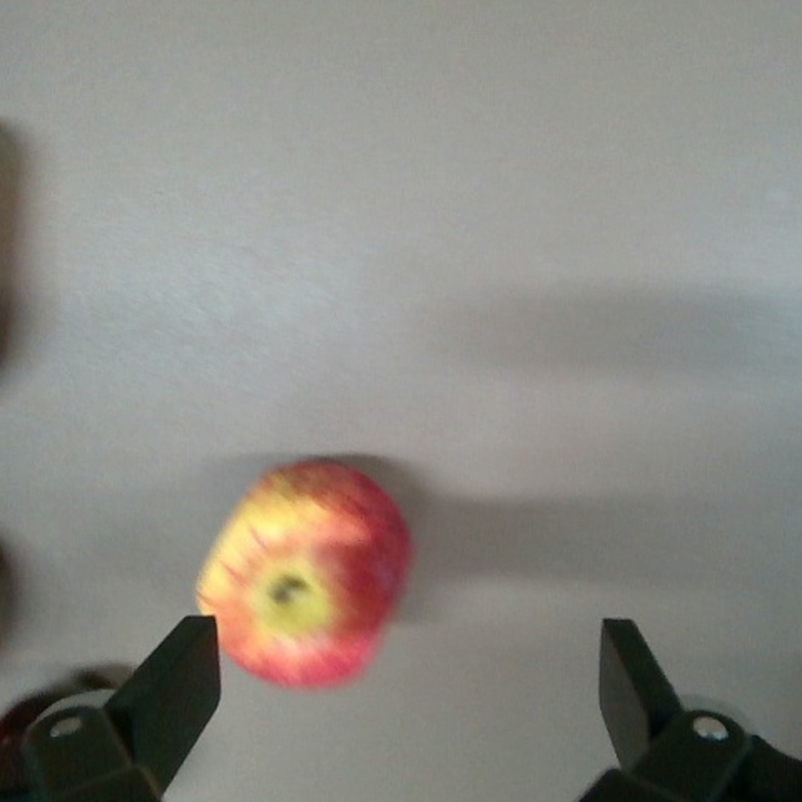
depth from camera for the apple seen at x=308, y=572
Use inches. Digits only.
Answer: 7.9
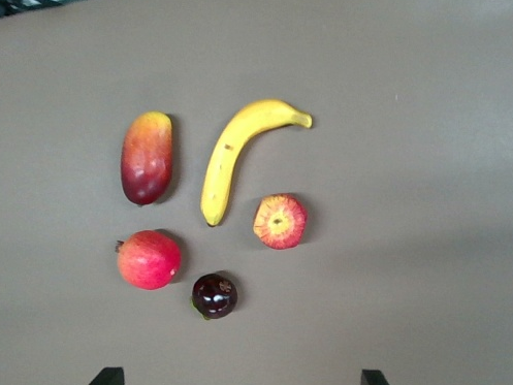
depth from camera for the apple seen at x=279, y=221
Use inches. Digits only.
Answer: 19.0
